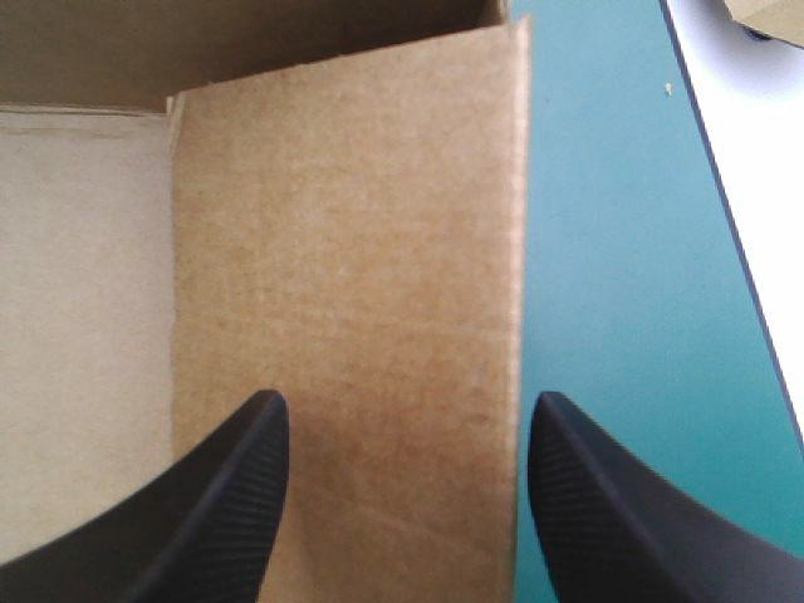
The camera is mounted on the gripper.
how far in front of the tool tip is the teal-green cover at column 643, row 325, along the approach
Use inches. 3.6 inches more.
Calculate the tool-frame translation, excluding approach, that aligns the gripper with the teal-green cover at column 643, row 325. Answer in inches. The alignment correction needed for the teal-green cover at column 643, row 325 in gripper coordinates is 3.2 inches right and 0.8 inches down.
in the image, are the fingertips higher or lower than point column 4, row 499 In the image, the fingertips appear higher than point column 4, row 499.
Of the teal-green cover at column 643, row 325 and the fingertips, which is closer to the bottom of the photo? The fingertips are closer to the bottom edge than the teal-green cover at column 643, row 325.
